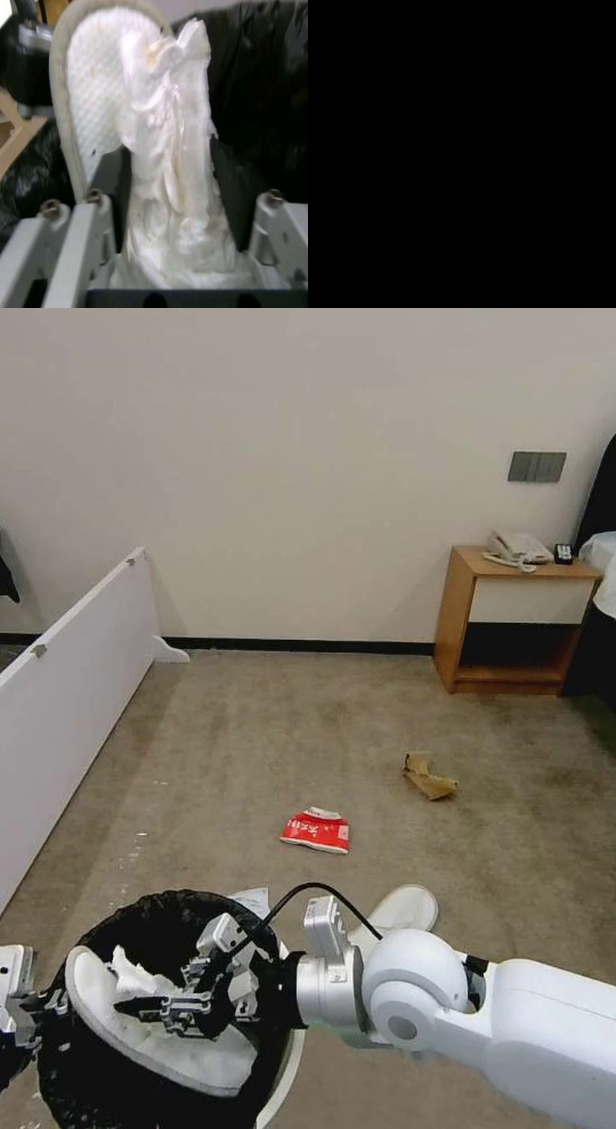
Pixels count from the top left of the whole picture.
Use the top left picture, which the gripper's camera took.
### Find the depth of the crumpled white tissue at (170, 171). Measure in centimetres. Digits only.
10.7

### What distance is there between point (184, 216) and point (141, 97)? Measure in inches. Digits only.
2.0

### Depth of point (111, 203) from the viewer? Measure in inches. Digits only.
3.2

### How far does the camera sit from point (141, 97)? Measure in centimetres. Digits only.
10.6

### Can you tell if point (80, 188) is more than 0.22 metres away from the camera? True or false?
false

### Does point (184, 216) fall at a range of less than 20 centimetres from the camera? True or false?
true

